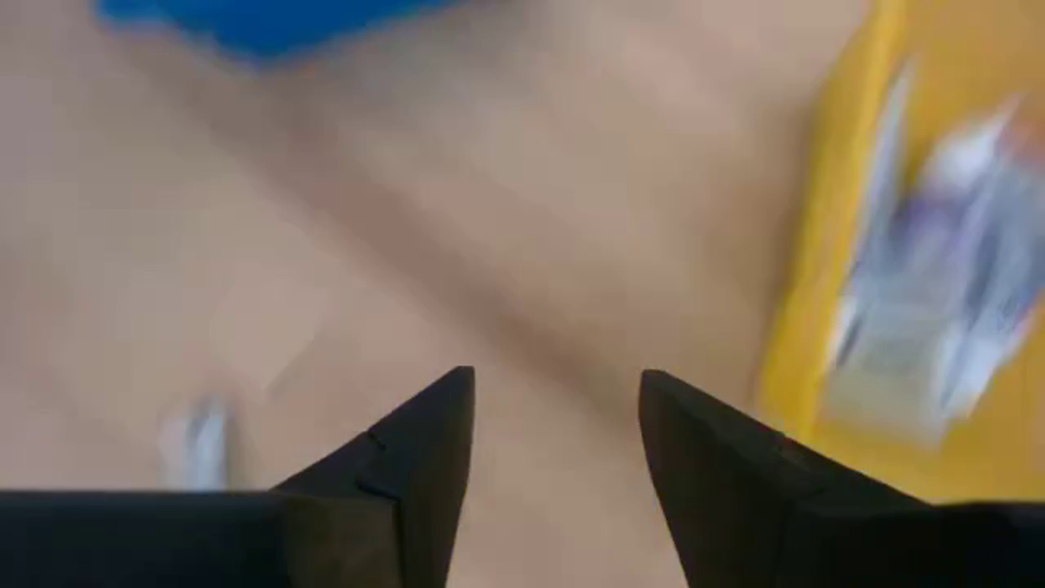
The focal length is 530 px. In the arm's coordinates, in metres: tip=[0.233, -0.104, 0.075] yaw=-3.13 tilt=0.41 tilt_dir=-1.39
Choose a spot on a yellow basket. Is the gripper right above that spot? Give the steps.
Yellow basket: at (973, 40)
Where the gripper would land: (563, 356)
Gap right in the image ~ 0.148 m
Gap up in the image ~ 0.115 m
Image right, in the arm's axes = (cos(yaw), sin(yaw)) = (cos(-3.13), sin(-3.13)) = (-1.000, -0.012)
Image up, in the arm's axes = (-sin(yaw), cos(yaw)) = (0.012, -1.000)
Move = gap right * image right + gap up * image up = 0.148 * (-1.000, -0.012) + 0.115 * (0.012, -1.000) = (-0.147, -0.117) m
New position = tip + move = (0.233, -0.104) + (-0.147, -0.117) = (0.086, -0.221) m
Distance to move = sqrt((-0.147)**2 + (-0.117)**2) = 0.188 m
Lined up (within 0.02 m)? 0.188 >= 0.02, so no
